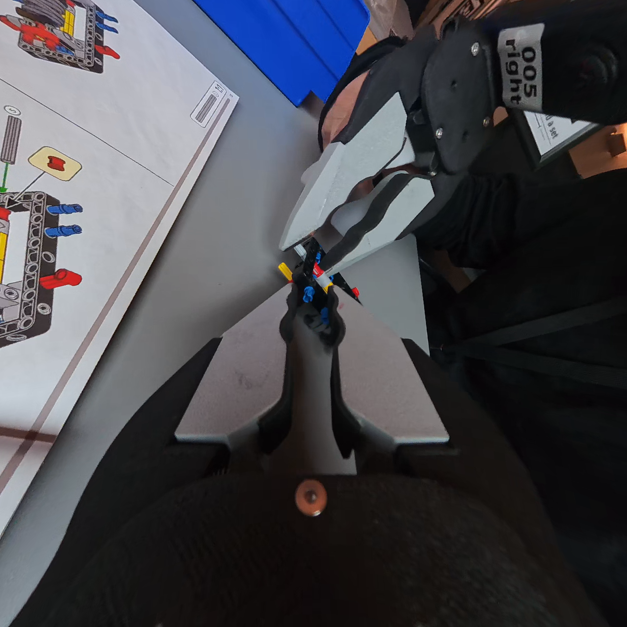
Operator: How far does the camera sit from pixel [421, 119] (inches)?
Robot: about 5.9 inches
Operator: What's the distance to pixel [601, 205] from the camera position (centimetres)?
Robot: about 28.3 centimetres
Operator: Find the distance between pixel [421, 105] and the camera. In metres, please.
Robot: about 0.147 metres
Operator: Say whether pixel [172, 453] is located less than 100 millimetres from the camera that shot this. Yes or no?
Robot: yes
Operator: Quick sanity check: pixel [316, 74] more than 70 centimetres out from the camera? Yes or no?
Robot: no
